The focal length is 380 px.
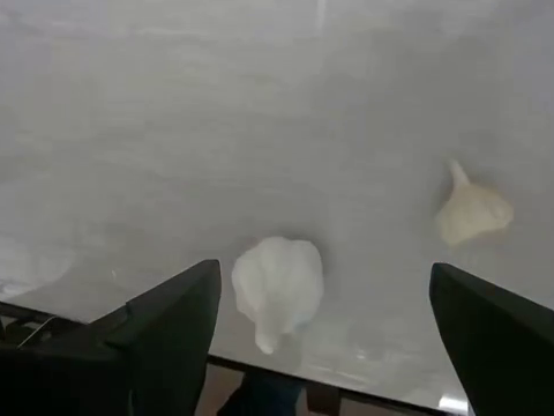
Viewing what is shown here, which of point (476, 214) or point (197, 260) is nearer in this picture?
point (476, 214)

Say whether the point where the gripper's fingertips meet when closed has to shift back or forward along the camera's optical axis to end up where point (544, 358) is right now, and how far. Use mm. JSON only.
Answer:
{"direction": "back", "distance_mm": 46}

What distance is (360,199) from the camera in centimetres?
21.0

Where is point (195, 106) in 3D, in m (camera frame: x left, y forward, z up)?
(0.047, 0.218, 0.058)

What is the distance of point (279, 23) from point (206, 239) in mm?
141

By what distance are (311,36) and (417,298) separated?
0.161m

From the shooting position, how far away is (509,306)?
0.246 ft

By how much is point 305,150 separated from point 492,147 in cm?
9.5

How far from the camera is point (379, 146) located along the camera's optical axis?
19.6 cm

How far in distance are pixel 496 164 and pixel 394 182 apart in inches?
1.99

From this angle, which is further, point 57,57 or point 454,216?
point 57,57

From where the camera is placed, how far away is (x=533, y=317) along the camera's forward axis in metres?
0.070

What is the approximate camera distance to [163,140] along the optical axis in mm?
234

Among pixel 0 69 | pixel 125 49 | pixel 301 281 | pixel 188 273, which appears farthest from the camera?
pixel 0 69

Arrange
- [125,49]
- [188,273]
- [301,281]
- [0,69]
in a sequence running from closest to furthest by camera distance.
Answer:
[188,273] → [301,281] → [125,49] → [0,69]

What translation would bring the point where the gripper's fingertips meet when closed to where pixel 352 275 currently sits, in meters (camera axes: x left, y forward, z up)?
(-0.032, 0.123, -0.023)

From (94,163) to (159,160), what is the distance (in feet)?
0.171

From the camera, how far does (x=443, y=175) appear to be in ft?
0.628

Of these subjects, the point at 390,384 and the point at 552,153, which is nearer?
the point at 552,153

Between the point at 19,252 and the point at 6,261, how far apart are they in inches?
0.85

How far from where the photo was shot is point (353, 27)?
0.177 metres

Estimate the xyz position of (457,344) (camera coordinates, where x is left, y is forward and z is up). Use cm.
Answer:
(-4.4, 8.9, -3.4)

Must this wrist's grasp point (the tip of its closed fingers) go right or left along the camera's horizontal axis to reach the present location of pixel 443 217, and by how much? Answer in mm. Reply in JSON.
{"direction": "right", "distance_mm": 66}

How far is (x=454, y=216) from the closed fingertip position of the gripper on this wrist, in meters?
0.096

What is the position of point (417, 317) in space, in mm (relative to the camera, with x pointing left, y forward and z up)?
(-88, 230, -68)

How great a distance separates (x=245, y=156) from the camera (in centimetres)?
22.1

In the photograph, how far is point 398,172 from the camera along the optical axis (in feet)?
0.649
